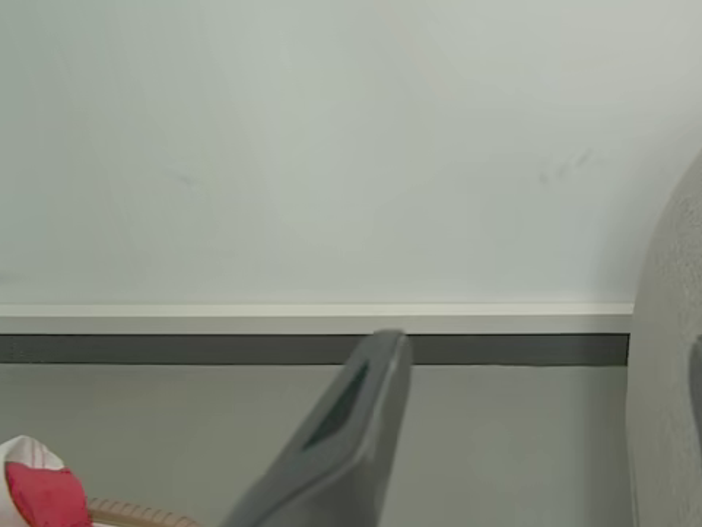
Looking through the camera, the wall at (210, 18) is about 52.8 centimeters away.
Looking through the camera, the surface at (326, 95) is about 54.1 centimeters away.
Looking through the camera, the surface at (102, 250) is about 68.6 centimeters away.
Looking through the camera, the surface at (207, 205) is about 62.9 centimeters away.
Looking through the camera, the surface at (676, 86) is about 46.7 centimeters away.
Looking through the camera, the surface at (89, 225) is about 67.0 centimeters away.
